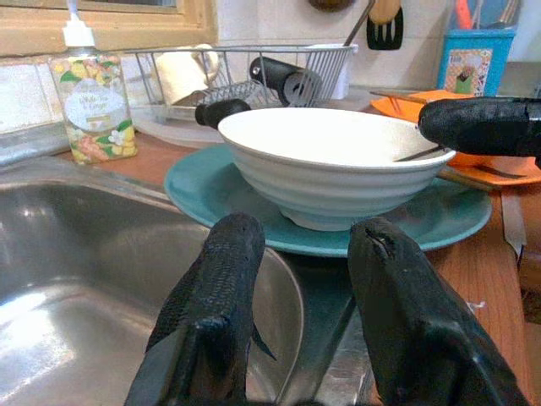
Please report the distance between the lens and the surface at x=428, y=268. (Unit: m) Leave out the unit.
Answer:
0.071
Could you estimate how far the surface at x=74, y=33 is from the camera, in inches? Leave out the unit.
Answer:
14.3
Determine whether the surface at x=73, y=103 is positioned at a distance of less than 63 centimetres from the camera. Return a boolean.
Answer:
True
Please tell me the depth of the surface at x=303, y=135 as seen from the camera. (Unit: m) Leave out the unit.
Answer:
0.303
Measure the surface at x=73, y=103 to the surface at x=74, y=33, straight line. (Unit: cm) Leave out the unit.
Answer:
7.4
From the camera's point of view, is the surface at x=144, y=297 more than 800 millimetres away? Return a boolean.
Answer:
False
